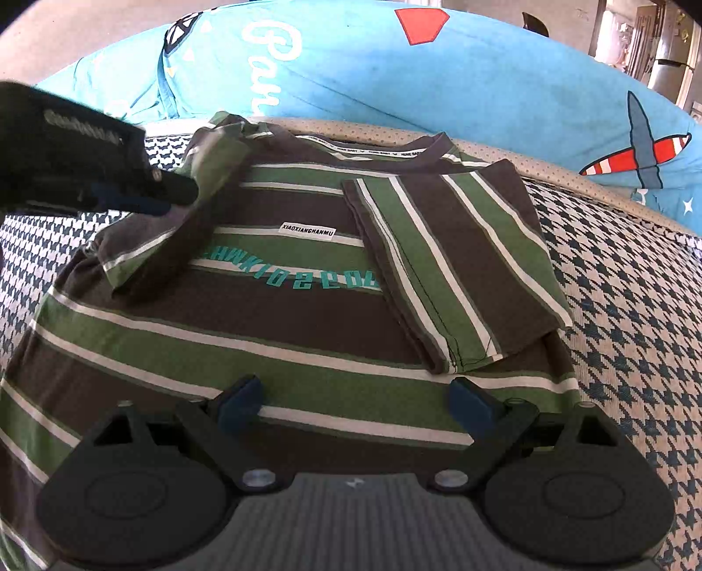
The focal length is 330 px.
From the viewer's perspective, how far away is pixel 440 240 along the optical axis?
0.697 ft

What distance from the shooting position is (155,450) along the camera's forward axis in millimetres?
58

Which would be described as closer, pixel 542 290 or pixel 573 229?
pixel 542 290

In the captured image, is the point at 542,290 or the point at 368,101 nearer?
the point at 542,290

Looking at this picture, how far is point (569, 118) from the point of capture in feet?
0.87

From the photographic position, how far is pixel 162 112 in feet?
1.17

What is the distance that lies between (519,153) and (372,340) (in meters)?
0.29

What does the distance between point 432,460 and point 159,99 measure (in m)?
0.53

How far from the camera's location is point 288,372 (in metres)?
0.16

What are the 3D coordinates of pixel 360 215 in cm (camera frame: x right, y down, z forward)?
(0.5, -6.2, 22.0)

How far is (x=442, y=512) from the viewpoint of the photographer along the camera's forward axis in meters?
0.05

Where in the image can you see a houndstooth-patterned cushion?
[636,334]

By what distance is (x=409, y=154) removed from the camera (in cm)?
29.0

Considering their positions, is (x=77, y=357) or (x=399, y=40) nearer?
(x=77, y=357)

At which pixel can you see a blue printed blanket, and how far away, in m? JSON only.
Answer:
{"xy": [483, 79], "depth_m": 0.273}

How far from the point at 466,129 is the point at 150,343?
0.36 meters

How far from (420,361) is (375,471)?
61 mm

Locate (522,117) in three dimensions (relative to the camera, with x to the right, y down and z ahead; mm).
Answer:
(187, -207, 284)

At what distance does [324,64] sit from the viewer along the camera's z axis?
298 mm
